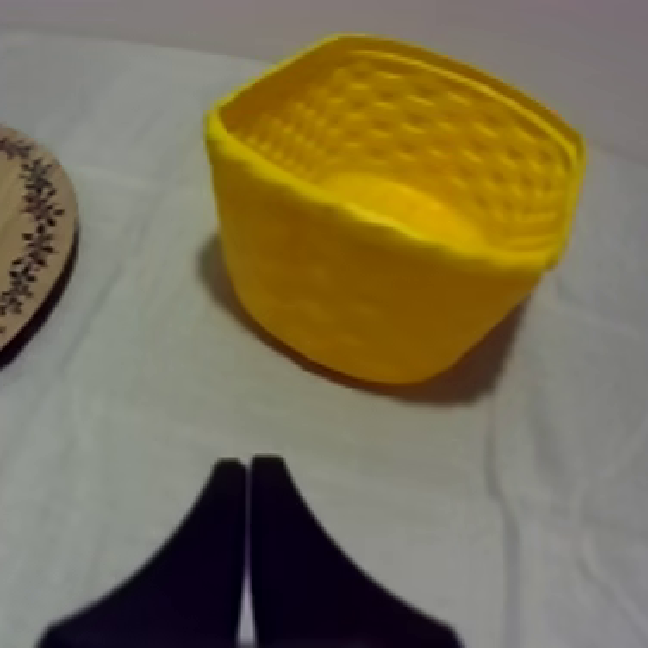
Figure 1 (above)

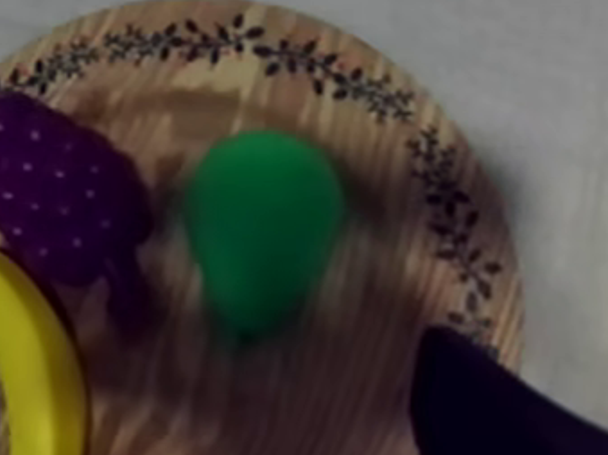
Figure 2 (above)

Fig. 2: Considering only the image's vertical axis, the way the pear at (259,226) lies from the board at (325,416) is up.
